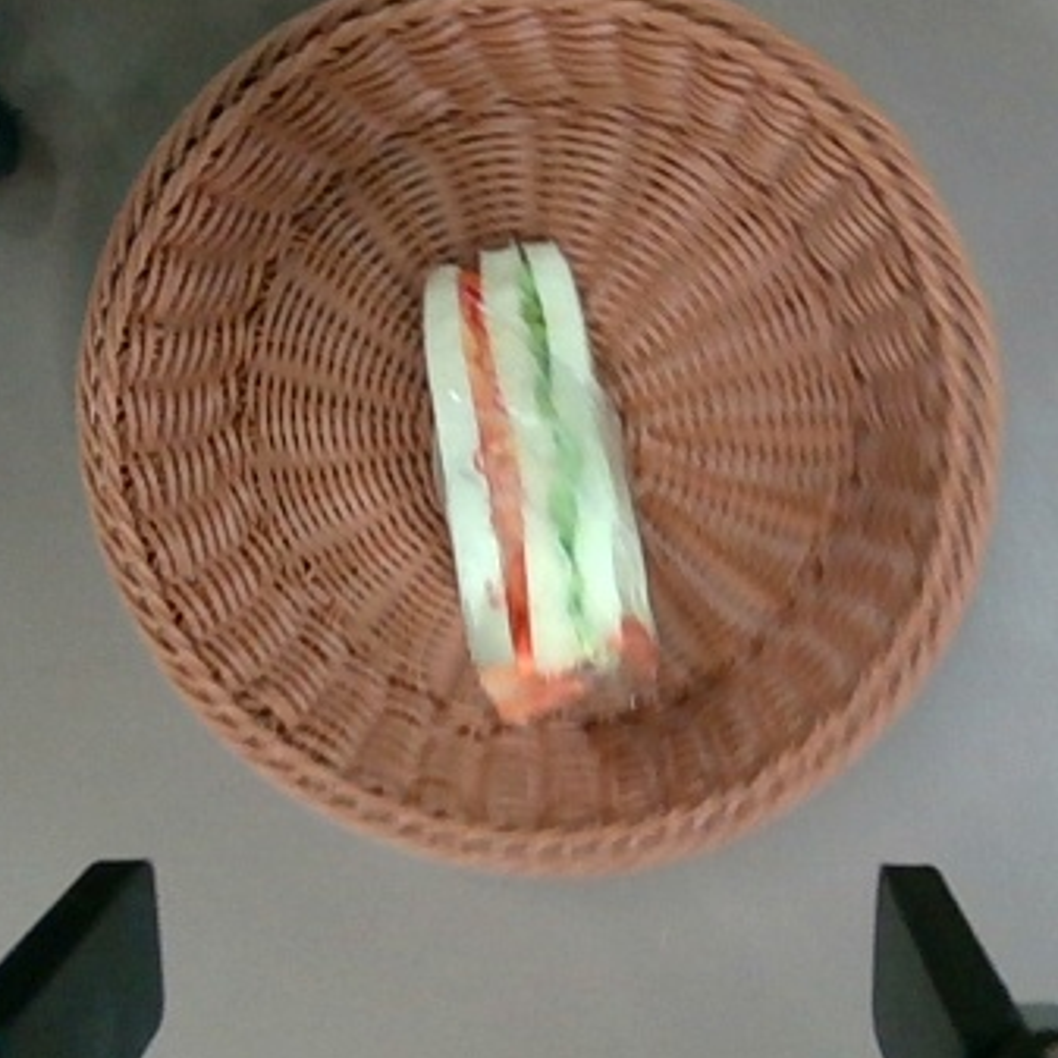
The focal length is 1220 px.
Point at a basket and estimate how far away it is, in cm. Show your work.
Location: (233, 350)
Opposite edges: (80, 414), (999, 414)
Size in pixels = 999 - 80 = 919 px
Actual size ≈ 29.1 cm
Depth = focal length · actual size / size in pixels = 1220 · 29.1 / 919 = 38.6 cm
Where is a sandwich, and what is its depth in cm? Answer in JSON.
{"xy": [535, 485], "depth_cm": 34.4}
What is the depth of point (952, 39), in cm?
40.3
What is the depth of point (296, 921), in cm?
48.7
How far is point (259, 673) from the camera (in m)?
0.423
